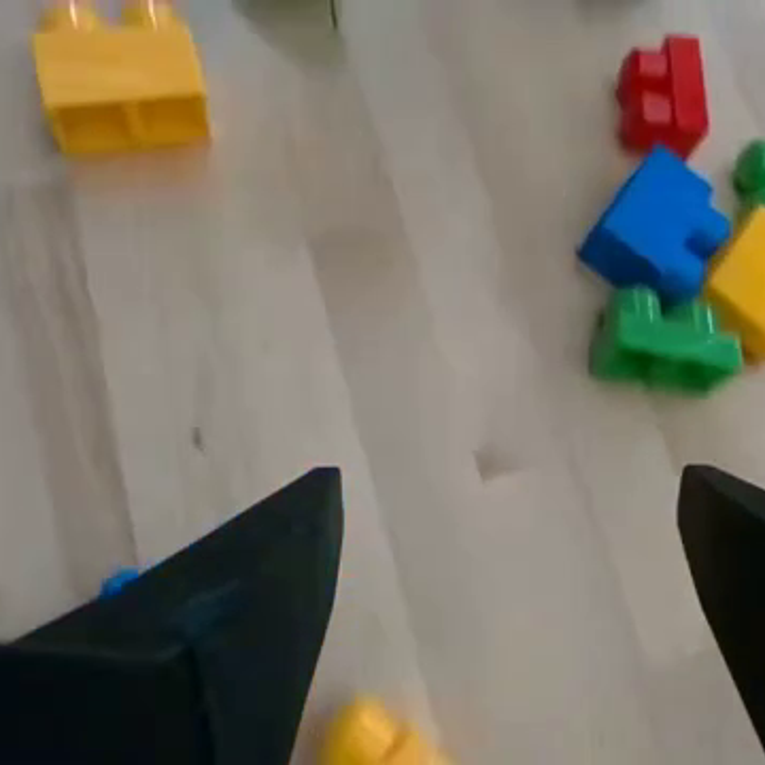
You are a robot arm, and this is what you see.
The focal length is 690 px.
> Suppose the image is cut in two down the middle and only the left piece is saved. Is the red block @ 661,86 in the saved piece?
No
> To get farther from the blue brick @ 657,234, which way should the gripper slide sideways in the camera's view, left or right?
Left
